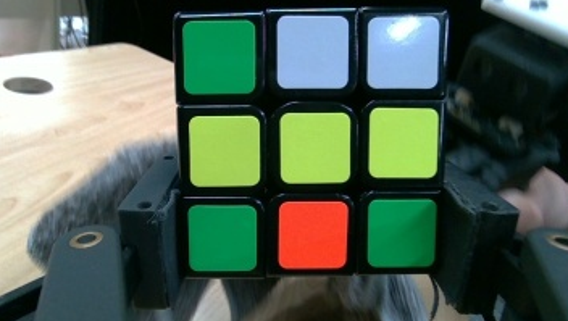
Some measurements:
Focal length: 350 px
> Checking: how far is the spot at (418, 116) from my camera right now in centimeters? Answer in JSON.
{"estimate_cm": 8.2}
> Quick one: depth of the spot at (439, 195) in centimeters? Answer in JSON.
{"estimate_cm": 8.5}
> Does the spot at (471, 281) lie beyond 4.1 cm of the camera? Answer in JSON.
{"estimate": true}
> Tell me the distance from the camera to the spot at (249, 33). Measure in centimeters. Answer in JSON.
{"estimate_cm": 7.9}
